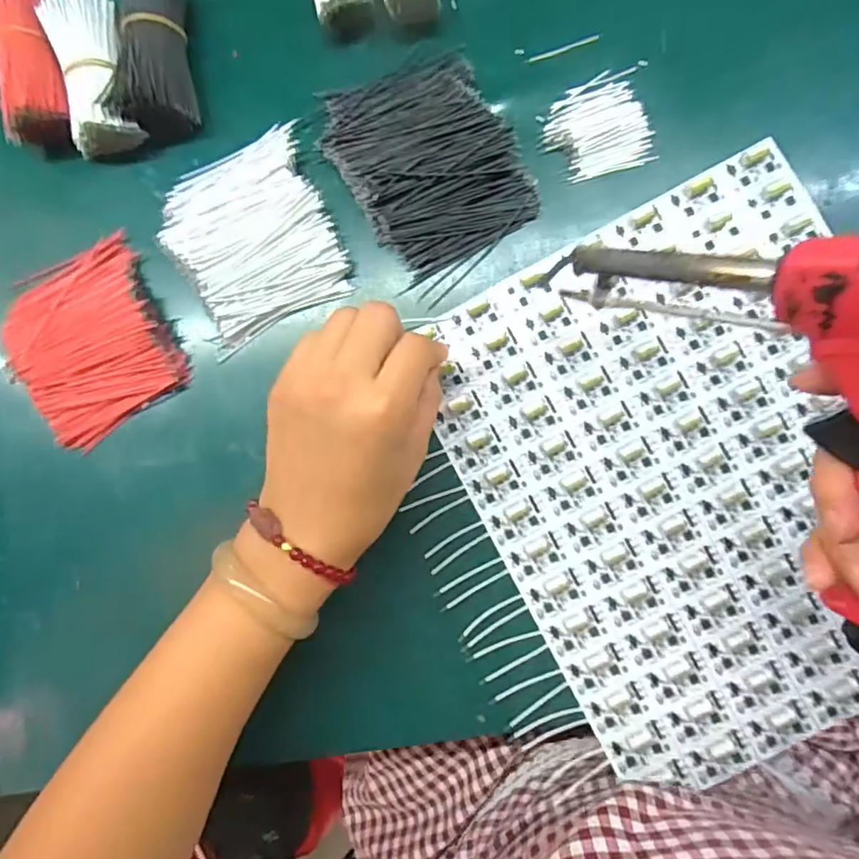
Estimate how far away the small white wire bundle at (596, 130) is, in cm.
32.6
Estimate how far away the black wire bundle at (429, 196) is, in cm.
32.8
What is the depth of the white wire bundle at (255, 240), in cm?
33.2
